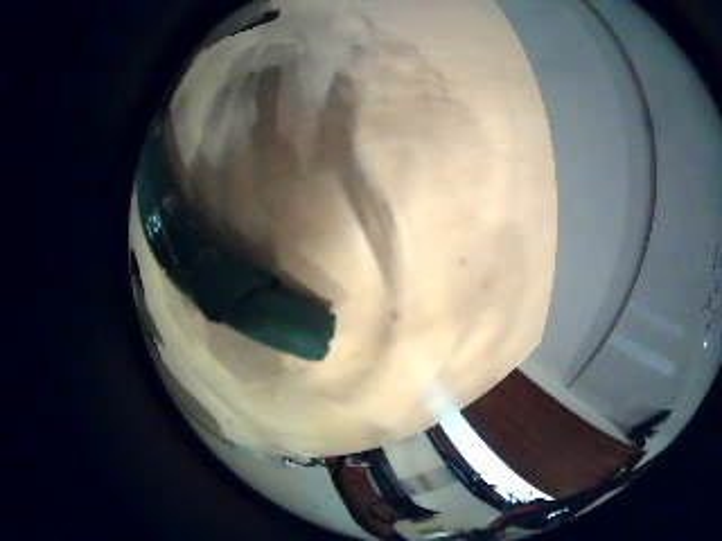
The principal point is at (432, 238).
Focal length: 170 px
Q1. Depth to the spot at column 326, row 233, please. Answer in centimetres.
A1. around 7.9 centimetres

Q2. Say how far the spot at column 348, row 231 is from the spot at column 549, row 197. Answer in centimetres.
A2. around 20.2 centimetres

Q3. Where along the depth axis is the spot at column 492, row 138, counting from the camera, in centimetres?
A3. around 11.4 centimetres

Q4. Work out how far the spot at column 452, row 370 is from the camera's viewpoint. Answer in centimetres.
A4. around 15.6 centimetres

